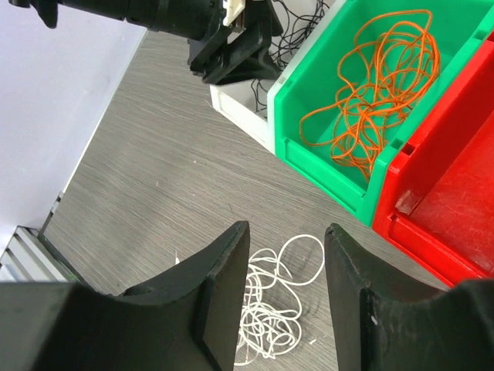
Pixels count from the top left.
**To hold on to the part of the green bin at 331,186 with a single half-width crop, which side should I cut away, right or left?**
Left.

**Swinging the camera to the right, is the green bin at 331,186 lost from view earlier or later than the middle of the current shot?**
Later.

